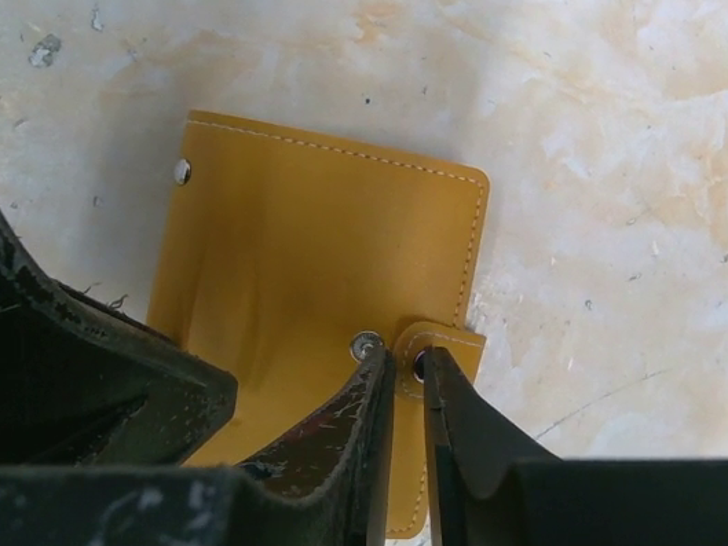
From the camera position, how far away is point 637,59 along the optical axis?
175 mm

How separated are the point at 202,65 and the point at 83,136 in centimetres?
3.6

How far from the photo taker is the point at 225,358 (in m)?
0.158

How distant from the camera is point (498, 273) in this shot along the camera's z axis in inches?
6.93

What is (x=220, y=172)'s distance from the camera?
0.152 meters

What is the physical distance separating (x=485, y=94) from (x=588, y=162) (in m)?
0.038

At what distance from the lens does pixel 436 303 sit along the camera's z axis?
15.7 cm

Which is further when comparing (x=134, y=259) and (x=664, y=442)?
(x=664, y=442)

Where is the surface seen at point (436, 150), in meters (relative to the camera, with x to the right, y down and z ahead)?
(0.021, -0.035, 0.171)

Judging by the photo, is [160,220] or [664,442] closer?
[160,220]

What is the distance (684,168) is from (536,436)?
0.097 meters

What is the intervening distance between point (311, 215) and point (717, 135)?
13.2 centimetres

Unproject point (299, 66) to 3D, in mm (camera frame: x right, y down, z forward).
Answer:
(-17, -57, 166)

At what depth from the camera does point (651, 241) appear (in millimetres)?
180

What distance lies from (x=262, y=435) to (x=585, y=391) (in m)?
0.099

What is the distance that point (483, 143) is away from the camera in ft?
0.565

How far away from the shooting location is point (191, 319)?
157 millimetres

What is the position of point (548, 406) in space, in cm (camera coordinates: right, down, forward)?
(5.8, 4.2, 18.1)

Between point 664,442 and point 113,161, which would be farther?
point 664,442

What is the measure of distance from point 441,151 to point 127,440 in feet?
0.361

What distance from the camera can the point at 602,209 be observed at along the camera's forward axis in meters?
0.177
